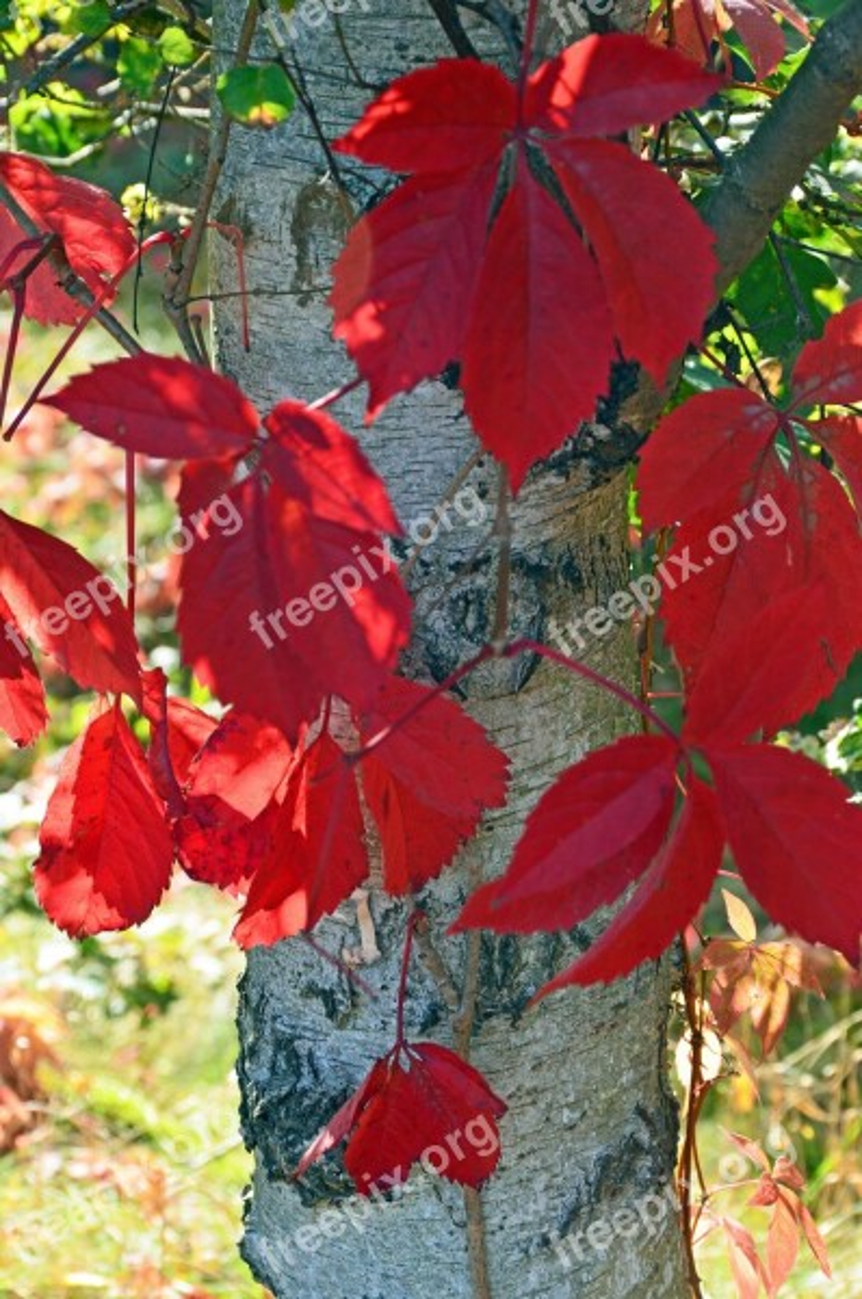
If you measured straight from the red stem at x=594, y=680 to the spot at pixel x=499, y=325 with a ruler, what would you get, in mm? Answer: 120 millimetres.
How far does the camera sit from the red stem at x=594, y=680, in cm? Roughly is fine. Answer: 74 centimetres.
